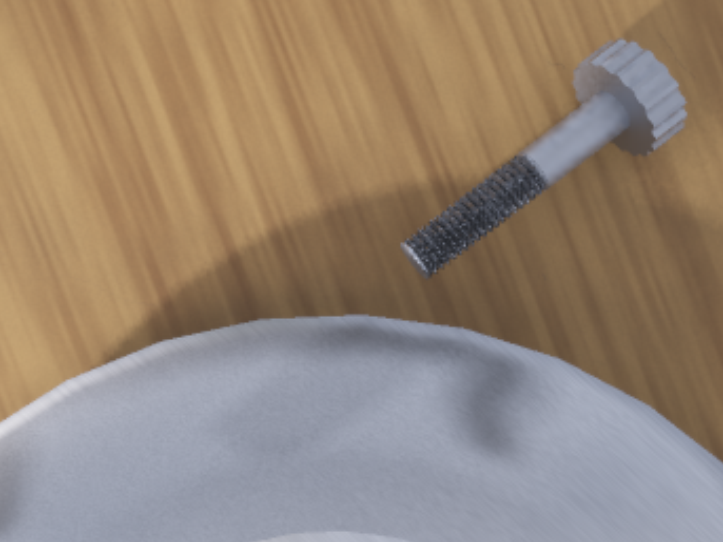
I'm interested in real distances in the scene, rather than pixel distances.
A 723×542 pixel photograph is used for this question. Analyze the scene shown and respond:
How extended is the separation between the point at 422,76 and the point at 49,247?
3.60 inches

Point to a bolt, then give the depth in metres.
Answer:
(614, 108), 0.165 metres

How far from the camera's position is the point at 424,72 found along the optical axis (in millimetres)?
179

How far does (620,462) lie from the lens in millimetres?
162

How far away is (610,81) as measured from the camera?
0.16m

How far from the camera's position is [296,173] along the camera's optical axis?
176 millimetres

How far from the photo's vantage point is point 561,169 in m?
0.17

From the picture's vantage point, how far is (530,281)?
0.18 meters

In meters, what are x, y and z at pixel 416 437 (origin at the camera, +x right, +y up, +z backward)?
(0.011, -0.035, -0.164)

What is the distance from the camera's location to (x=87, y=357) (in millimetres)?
171

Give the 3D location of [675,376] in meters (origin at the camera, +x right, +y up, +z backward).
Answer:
(0.071, -0.024, -0.183)

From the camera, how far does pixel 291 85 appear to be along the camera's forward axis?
0.18 meters
